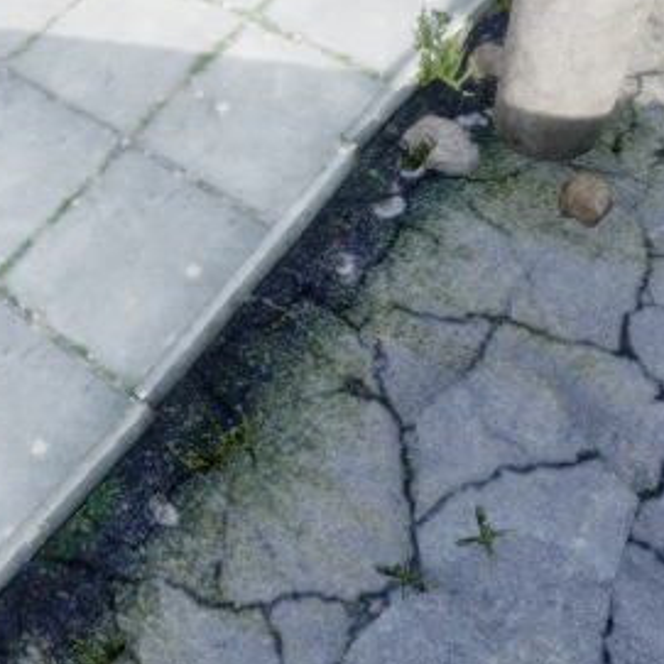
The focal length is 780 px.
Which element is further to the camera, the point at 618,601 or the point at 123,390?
the point at 123,390

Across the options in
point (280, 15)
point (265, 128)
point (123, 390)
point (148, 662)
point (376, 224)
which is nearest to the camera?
point (148, 662)

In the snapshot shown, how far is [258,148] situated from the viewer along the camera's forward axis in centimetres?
377

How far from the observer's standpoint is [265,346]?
131 inches

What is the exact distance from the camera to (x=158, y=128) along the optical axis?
12.6 feet

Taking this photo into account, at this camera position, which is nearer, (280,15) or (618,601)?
(618,601)

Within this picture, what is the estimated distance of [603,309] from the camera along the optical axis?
3.34 m

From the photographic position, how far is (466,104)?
3809 millimetres

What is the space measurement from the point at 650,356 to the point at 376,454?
3.73 ft

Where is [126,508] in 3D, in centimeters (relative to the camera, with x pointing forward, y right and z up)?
(309, -82, -68)

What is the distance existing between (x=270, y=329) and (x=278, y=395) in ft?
0.98

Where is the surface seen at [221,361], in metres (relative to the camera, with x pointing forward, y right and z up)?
(3.32, -0.48, -0.11)

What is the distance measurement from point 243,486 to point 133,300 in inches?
38.7

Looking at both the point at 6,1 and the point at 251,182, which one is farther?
the point at 6,1

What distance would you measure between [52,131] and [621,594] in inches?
128

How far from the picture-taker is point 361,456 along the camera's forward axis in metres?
3.13

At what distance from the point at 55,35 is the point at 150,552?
2915 millimetres

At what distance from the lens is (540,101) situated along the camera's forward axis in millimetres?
3323

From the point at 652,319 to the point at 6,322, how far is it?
2.75m

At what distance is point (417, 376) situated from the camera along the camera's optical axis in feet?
10.7

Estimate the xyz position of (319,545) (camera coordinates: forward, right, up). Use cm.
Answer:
(301, -6, -77)

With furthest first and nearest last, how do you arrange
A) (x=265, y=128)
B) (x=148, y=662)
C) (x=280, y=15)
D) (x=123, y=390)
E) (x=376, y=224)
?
1. (x=280, y=15)
2. (x=265, y=128)
3. (x=376, y=224)
4. (x=123, y=390)
5. (x=148, y=662)

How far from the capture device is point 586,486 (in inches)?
118
